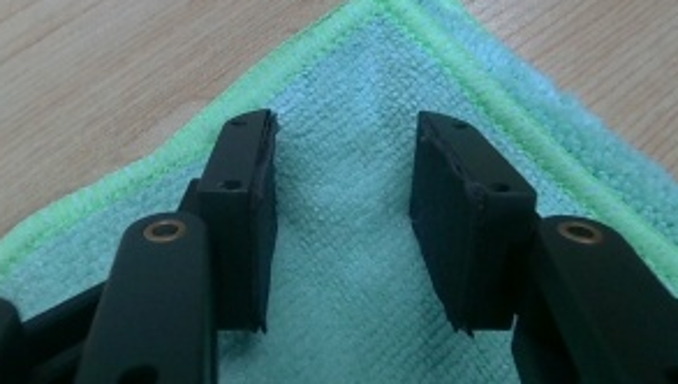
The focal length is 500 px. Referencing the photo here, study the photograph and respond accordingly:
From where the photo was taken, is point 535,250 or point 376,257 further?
point 376,257

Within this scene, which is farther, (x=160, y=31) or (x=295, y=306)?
(x=160, y=31)

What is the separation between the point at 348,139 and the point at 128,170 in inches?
1.87

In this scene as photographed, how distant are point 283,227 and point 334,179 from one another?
0.014 metres

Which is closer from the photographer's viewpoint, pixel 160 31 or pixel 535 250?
pixel 535 250

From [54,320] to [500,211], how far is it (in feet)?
0.207

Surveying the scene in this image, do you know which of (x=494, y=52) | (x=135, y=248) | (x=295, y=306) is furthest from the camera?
(x=494, y=52)

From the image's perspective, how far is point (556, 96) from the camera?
12.6 centimetres

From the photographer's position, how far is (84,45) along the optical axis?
4.69 inches

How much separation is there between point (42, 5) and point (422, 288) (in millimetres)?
115

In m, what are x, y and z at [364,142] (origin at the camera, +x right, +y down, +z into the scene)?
(0.005, -0.010, 0.105)

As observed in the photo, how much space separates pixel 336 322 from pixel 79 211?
0.054 meters

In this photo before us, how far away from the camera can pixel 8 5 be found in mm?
120

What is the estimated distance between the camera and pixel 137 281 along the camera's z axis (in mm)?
62

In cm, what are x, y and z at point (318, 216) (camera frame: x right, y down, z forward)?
(-0.4, 0.5, 9.9)

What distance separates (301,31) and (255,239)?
6.9 centimetres

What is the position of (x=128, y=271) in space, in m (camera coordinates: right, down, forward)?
(-0.027, 0.010, 0.063)

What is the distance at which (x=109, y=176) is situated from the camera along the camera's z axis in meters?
0.105

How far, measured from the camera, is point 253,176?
78mm

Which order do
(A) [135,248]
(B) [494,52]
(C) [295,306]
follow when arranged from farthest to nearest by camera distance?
(B) [494,52]
(C) [295,306]
(A) [135,248]

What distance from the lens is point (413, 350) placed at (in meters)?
0.092

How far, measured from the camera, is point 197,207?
82mm

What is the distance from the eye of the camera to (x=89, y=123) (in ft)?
0.372
